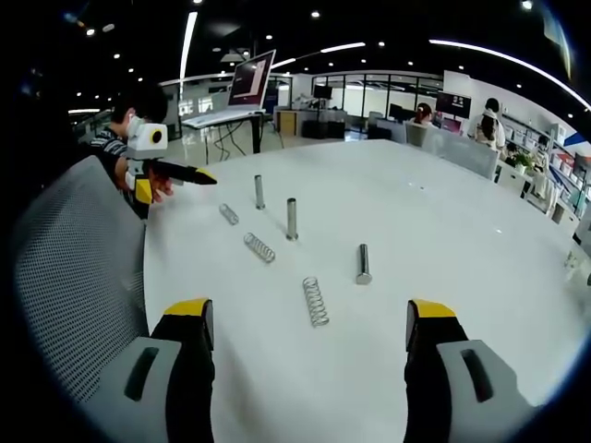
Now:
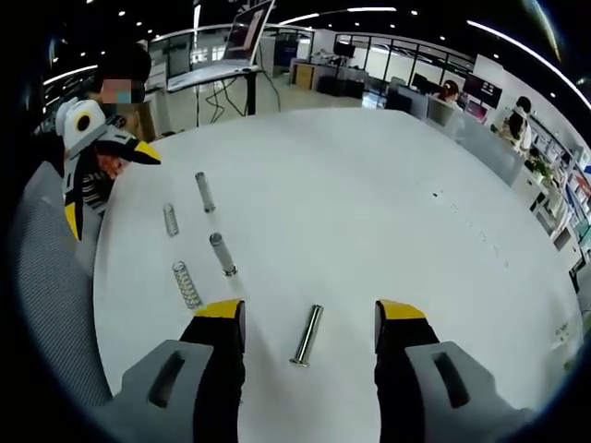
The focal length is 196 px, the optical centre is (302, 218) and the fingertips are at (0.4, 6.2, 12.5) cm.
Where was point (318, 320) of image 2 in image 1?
[366, 254]
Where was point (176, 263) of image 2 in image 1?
[246, 235]
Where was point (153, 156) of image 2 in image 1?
[211, 177]
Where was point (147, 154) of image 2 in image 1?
[206, 175]
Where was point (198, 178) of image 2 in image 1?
[256, 179]
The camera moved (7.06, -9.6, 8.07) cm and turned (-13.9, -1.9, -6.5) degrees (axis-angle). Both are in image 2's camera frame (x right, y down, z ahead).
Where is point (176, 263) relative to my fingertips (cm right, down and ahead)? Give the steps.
Match in image 1: (246, 235)
Lens distortion: too large to triangulate
Depth ≈ 18.5 cm
Right of the camera ≈ -14.3 cm
Down from the camera ≈ 5.1 cm
From the fingertips = (right, down, depth) − fingertips = (-14.3, 5.1, 18.5) − (0.4, 6.2, 12.5) = (-14.7, -1.1, 6.0) cm
Between the fingers? no
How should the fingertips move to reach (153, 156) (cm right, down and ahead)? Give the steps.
Match in image 1: (211, 177)
Lens distortion: too large to triangulate
Depth ≈ 19.3 cm
Right of the camera ≈ -19.6 cm
Down from the camera ≈ -8.2 cm
From the fingertips = (right, down, depth) − fingertips = (-19.6, -8.2, 19.3) − (0.4, 6.2, 12.5) = (-20.0, -14.4, 6.8) cm
Between the fingers? no
